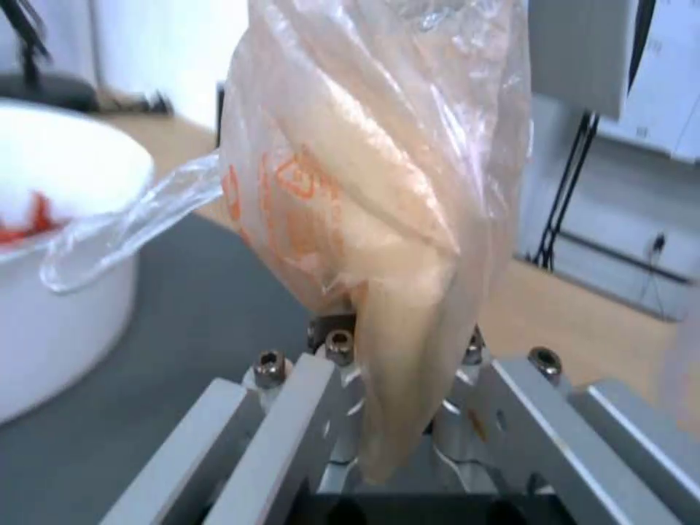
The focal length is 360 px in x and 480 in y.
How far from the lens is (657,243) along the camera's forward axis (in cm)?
231.3

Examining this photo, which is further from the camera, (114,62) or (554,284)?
(114,62)

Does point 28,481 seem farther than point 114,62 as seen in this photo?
No

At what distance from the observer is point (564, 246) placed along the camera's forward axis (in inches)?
98.51

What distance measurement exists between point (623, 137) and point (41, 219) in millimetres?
2620

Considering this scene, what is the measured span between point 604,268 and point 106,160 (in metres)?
2.886

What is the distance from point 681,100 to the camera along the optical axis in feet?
6.385

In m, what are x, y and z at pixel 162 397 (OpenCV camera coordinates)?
(-0.133, 0.072, 0.249)

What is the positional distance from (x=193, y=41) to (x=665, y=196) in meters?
2.758

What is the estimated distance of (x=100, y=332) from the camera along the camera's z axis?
0.825 ft

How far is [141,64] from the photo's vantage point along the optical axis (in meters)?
0.749

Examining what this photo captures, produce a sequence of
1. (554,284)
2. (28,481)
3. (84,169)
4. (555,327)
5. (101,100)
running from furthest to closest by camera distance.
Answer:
(101,100)
(554,284)
(555,327)
(84,169)
(28,481)

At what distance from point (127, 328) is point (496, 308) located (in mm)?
385

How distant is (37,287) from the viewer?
7.70 inches

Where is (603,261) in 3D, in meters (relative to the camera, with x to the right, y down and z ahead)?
(1.727, 0.001, 2.425)

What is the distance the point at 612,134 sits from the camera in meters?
2.095

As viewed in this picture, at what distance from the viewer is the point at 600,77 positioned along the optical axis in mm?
1239

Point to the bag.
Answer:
(380, 219)
